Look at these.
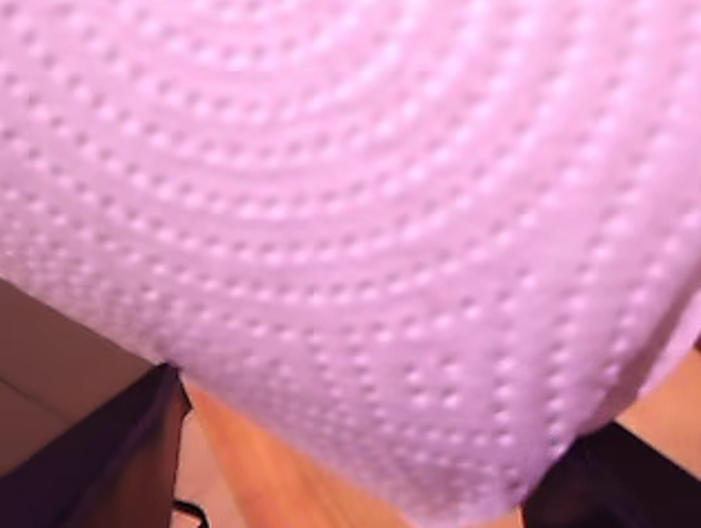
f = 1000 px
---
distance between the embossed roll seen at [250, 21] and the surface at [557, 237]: 3.5 cm
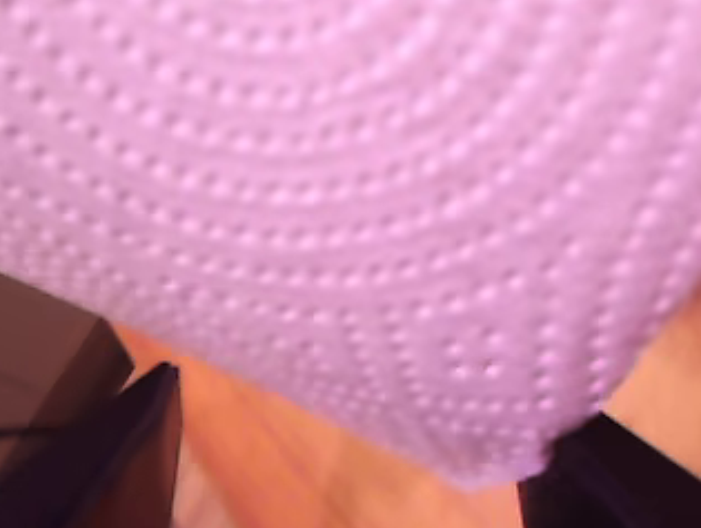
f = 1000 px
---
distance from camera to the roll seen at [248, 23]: 8.7 cm
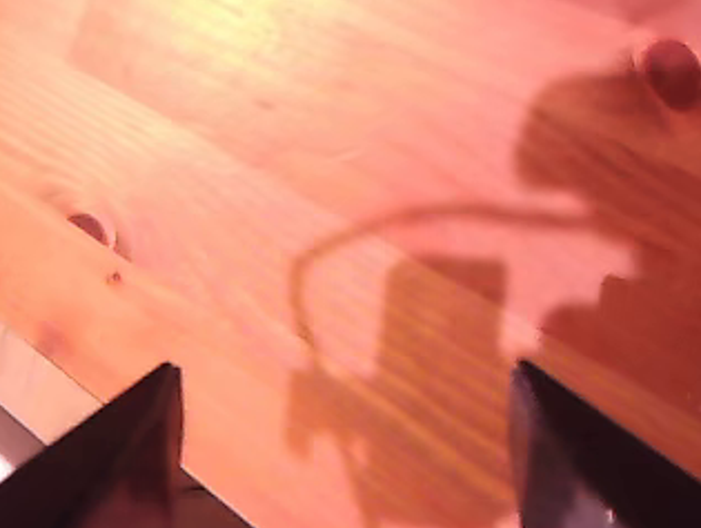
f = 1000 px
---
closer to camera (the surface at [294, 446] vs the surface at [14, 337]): The surface at [294, 446]
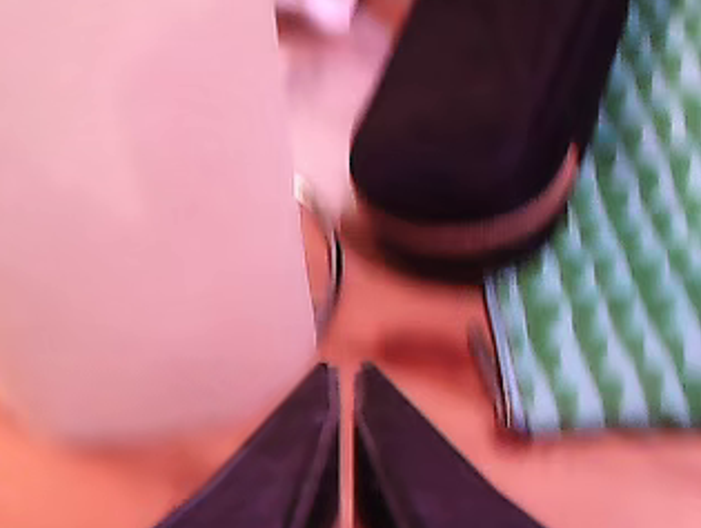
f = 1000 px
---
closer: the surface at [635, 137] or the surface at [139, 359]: The surface at [139, 359]
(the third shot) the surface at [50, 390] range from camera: 32.0 cm
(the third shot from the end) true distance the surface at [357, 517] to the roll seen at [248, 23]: 38.3 cm
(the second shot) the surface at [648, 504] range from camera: 9.6 cm
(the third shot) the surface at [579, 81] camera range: 23.0 cm
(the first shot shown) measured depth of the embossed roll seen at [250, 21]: 9.1 cm
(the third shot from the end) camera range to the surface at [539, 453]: 11.4 cm
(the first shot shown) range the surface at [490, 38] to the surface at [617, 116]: 1.3 cm
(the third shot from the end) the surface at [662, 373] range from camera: 36.9 cm
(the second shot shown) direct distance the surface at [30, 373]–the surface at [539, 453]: 252.8 cm
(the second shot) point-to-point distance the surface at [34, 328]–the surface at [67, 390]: 18.7 cm
